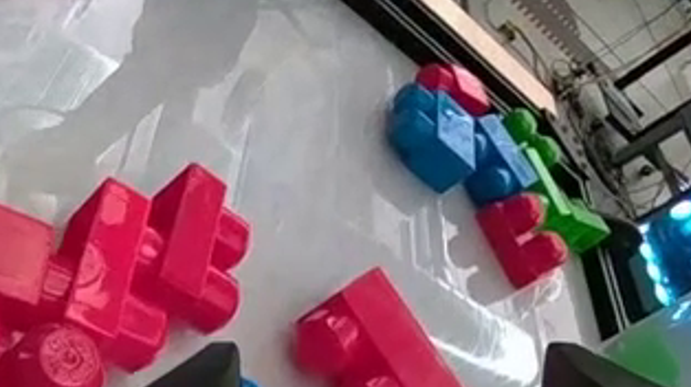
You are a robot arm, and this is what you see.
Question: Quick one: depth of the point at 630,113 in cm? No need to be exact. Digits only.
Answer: 377

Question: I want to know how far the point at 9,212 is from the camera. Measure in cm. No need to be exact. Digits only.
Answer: 22

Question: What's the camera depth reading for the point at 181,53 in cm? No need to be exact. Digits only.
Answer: 39

